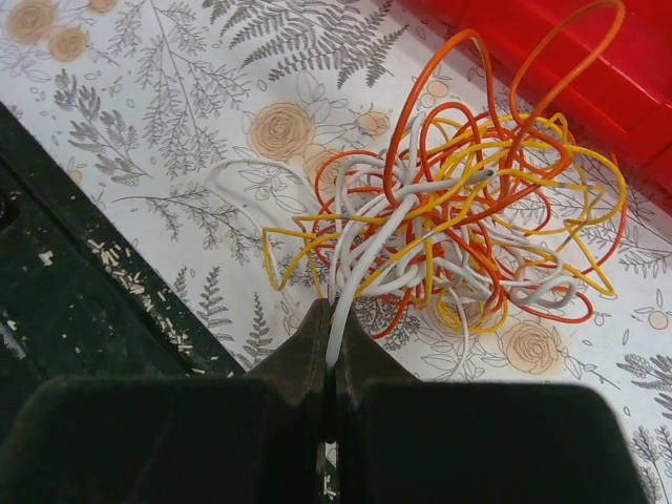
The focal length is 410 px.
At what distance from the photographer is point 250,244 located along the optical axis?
0.241 metres

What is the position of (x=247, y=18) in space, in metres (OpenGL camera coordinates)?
(-0.060, 0.160, -0.275)

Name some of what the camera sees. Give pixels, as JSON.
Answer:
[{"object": "cables", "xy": [441, 215]}]

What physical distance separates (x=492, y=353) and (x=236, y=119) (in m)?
0.204

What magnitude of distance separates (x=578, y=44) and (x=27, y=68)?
34.8cm

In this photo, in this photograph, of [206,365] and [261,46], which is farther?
[261,46]

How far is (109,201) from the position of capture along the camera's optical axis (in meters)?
0.258

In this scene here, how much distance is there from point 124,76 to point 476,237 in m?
0.252

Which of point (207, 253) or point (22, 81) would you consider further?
point (22, 81)

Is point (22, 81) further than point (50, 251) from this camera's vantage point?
Yes

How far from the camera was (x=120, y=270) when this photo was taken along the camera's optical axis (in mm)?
258

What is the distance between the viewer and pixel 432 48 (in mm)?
254

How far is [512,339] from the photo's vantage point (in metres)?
0.213

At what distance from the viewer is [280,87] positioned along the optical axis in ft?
0.855

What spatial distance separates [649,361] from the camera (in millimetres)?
203

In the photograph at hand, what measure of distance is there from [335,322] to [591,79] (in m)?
0.180

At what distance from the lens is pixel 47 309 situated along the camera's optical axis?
251mm

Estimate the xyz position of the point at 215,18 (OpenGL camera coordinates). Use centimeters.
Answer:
(-8.2, 16.2, -27.8)
